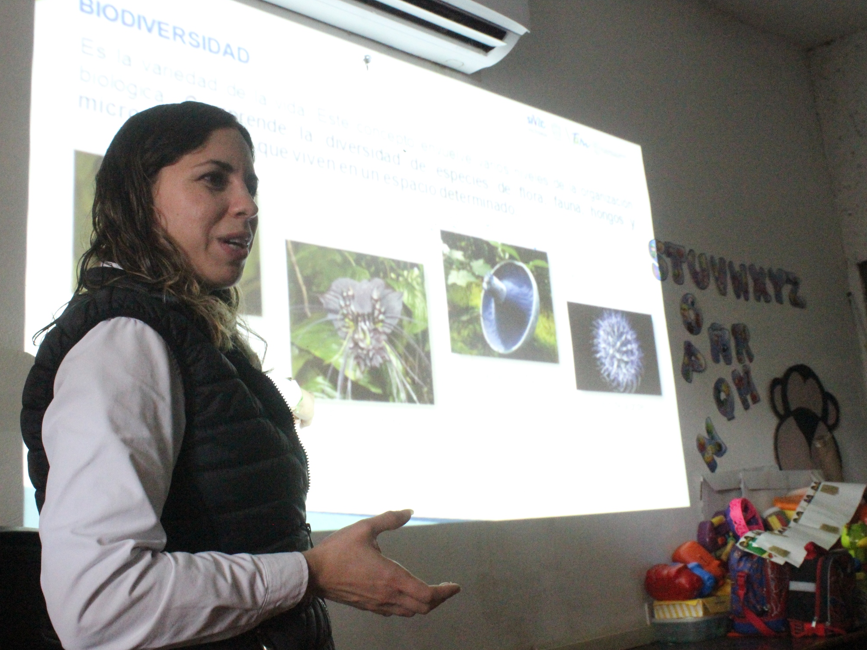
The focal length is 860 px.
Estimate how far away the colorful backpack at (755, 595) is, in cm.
246.9
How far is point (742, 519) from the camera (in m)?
2.76
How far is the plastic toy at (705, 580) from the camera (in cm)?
260.9
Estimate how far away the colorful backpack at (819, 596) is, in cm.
238.3
